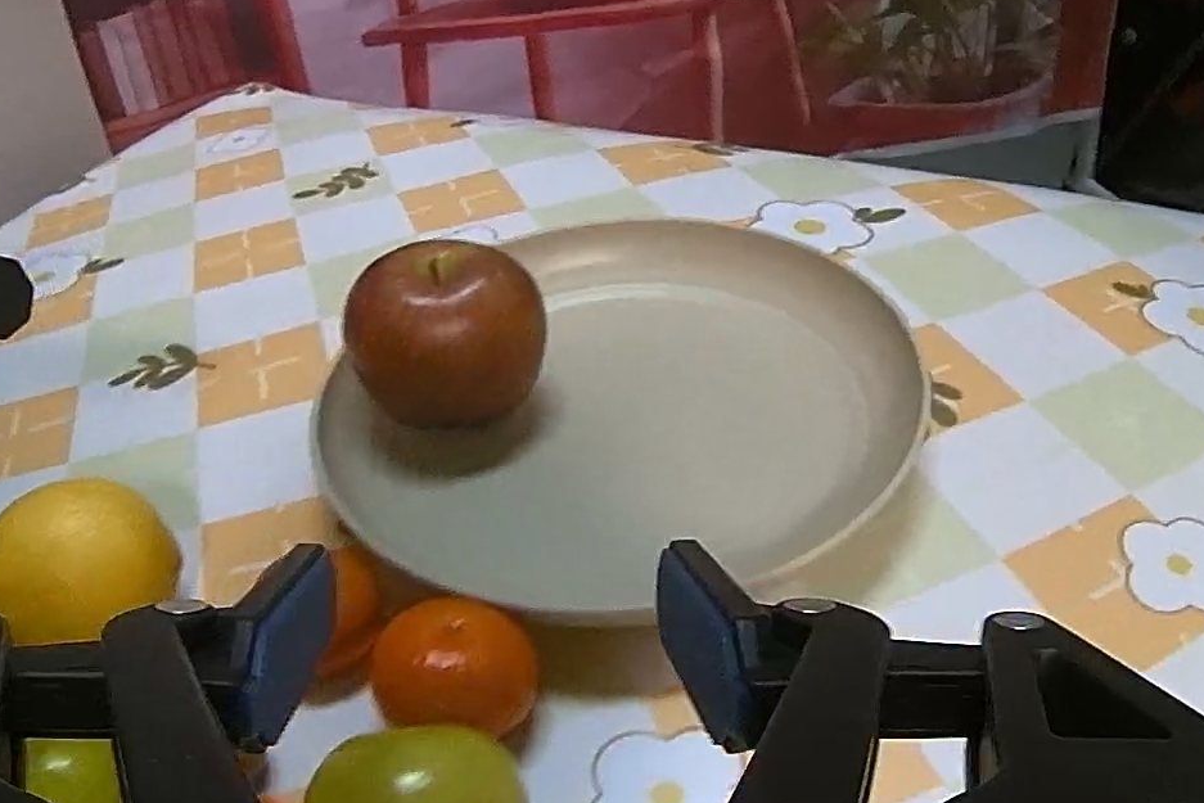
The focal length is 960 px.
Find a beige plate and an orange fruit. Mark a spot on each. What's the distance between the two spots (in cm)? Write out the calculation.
Beige plate: pixel (730, 392), depth ≈ 31.6 cm
Orange fruit: pixel (445, 659), depth ≈ 21.2 cm
Gap in the image plane ≈ 10.6 cm
Depth gap = 31.6 - 21.2 = 10.4 cm
Straight-line distance = √(gap in the image plane² + depth gap²) = √(10.6² + 10.4²) = 14.8 cm
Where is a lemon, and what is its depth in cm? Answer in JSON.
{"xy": [73, 554], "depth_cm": 23.7}
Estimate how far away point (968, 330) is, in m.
0.330
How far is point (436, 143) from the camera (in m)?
0.547
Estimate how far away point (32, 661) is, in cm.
8.7
